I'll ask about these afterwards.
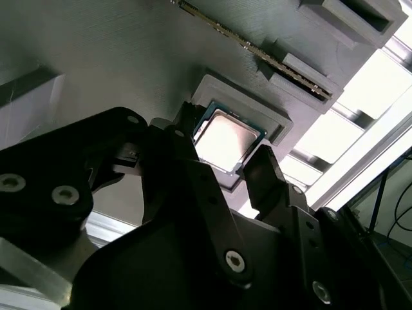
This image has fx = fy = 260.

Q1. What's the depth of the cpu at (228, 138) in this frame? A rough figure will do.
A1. 6 inches

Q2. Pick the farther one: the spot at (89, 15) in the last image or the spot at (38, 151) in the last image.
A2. the spot at (89, 15) in the last image

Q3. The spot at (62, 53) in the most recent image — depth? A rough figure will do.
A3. 5 inches

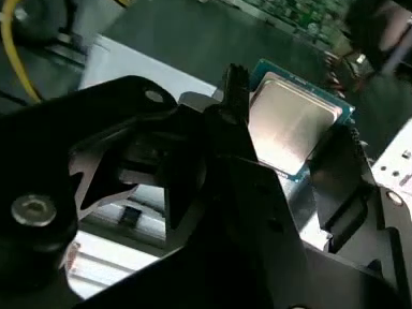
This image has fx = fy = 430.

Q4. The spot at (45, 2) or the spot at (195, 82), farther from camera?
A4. the spot at (45, 2)

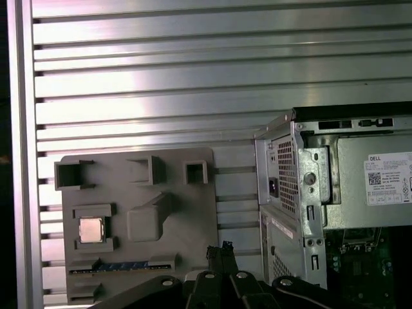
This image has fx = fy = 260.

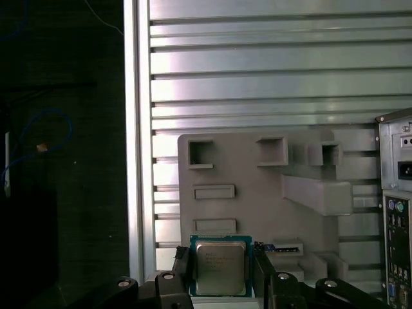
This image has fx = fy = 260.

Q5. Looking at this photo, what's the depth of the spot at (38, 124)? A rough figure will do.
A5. 48 inches

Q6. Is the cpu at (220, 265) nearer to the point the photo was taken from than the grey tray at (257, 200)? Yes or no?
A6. yes

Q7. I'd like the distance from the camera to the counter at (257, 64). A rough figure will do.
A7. 14 inches

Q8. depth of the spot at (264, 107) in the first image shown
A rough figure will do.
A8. 6 inches

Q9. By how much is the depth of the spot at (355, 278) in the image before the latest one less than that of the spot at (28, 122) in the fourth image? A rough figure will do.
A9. 34 inches

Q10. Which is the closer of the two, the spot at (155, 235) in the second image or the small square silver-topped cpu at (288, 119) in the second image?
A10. the small square silver-topped cpu at (288, 119) in the second image

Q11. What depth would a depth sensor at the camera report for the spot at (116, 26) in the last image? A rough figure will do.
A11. 48 inches

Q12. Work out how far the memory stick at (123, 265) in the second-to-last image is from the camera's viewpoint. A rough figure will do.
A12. 14 inches

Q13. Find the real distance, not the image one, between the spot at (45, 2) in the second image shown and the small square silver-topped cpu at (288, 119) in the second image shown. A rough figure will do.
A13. 10 inches

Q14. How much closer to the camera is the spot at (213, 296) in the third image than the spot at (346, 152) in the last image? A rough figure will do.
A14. 11 inches

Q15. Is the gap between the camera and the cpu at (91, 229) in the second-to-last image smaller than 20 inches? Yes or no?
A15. yes

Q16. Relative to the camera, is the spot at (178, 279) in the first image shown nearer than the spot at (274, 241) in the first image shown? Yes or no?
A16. yes

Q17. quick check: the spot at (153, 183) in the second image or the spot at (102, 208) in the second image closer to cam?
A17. the spot at (153, 183) in the second image

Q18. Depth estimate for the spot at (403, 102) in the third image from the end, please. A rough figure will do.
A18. 9 inches

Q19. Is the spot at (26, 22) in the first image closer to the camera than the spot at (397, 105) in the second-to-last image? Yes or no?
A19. yes

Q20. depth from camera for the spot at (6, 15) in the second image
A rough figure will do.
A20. 11 inches

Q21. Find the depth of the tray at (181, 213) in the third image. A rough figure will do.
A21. 14 inches

